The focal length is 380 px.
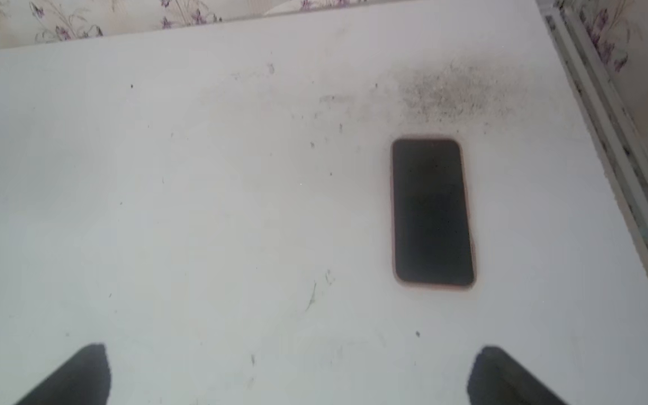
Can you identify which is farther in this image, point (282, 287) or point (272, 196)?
point (272, 196)

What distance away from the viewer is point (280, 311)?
15.18 inches

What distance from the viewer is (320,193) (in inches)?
16.76

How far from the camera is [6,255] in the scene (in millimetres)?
429

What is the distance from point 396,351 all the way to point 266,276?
0.451 ft

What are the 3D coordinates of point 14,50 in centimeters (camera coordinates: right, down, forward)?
(-52.2, -23.7, 56.1)

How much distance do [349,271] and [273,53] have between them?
299 millimetres

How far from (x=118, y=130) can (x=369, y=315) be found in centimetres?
38.6

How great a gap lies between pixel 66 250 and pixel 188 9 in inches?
14.76

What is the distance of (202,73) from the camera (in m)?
0.51

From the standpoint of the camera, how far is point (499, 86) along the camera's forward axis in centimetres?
45.6

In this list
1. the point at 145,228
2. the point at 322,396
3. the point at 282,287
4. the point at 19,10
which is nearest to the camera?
the point at 322,396

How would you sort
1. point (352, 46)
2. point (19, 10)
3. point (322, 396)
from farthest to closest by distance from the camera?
point (19, 10) → point (352, 46) → point (322, 396)

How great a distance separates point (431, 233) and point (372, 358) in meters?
0.12

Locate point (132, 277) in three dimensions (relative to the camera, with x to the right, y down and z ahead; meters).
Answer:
(-0.211, 0.075, 0.408)

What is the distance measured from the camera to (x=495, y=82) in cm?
45.9

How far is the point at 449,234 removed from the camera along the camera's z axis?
0.39m

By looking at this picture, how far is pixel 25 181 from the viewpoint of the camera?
18.31 inches

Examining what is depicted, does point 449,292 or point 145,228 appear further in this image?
point 145,228

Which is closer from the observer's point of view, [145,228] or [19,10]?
[145,228]

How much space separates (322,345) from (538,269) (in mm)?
209

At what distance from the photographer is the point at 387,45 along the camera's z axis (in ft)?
1.62

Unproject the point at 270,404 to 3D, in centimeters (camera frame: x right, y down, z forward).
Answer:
(-5.0, 16.5, 35.9)
